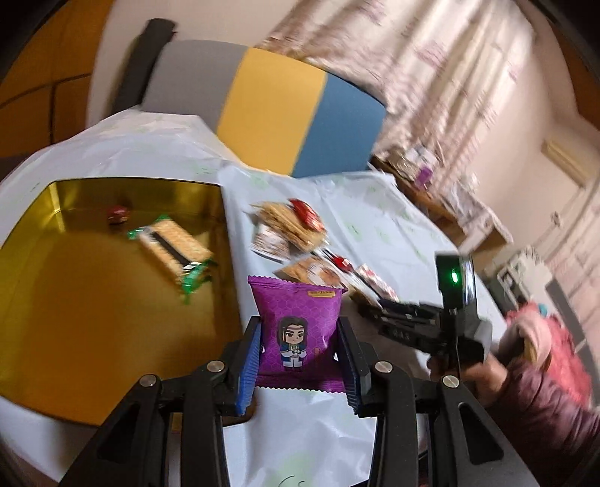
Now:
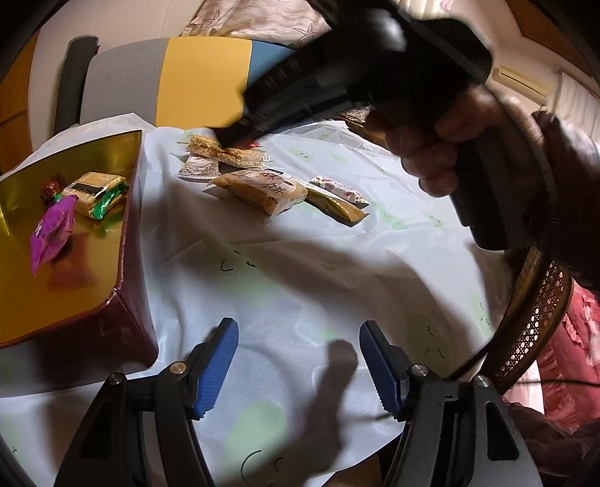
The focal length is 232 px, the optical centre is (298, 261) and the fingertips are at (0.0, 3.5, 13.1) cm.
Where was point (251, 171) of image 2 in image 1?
[315, 262]
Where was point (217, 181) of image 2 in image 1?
[288, 271]
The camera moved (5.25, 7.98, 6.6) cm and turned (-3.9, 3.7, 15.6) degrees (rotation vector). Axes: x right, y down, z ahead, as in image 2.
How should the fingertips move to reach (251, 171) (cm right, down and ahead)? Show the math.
In image 1: (315, 262)
Lens distortion: too large to triangulate
Estimated depth ~ 24.1 cm
Right of the camera ~ -5.3 cm
Down from the camera ~ -10.0 cm
From the fingertips = (right, down, depth) - fingertips = (-5.3, -10.0, 24.1) - (0.0, 3.5, 13.1) = (-5.3, -13.5, 11.0) cm
If I closed now, would that point be between the fingertips? no
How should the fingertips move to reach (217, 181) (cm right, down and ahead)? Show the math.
In image 1: (288, 271)
Lens distortion: too large to triangulate
Estimated depth ~ 21.5 cm
Right of the camera ~ -8.2 cm
Down from the camera ~ -8.1 cm
From the fingertips = (right, down, depth) - fingertips = (-8.2, -8.1, 21.5) - (0.0, 3.5, 13.1) = (-8.2, -11.6, 8.4) cm
If I closed now, would that point be between the fingertips? no
